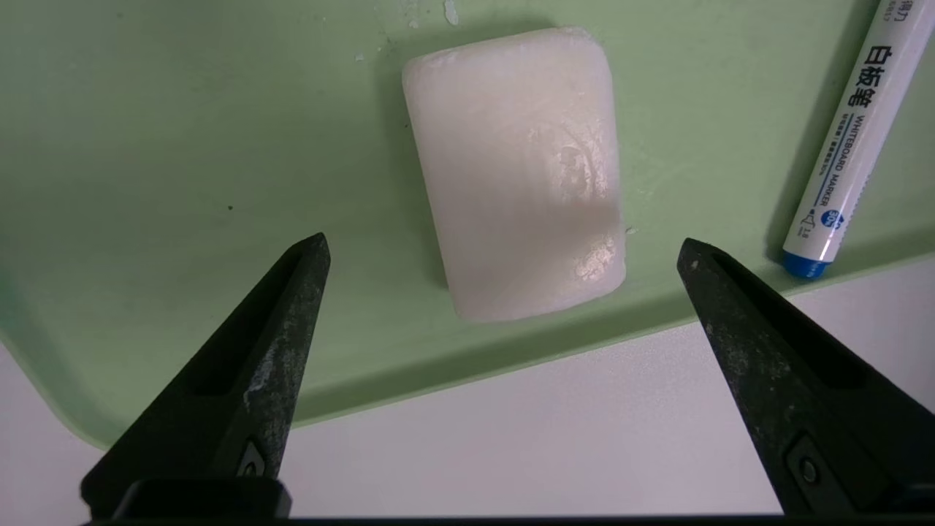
How about the soap, does it exceed 8.9 cm across? Return a boolean.
Answer:
False
how long is the soap actually, not in the image
Use cm.
Answer:
8.4
Estimate depth: the soap. Use cm.
Answer:
13.2
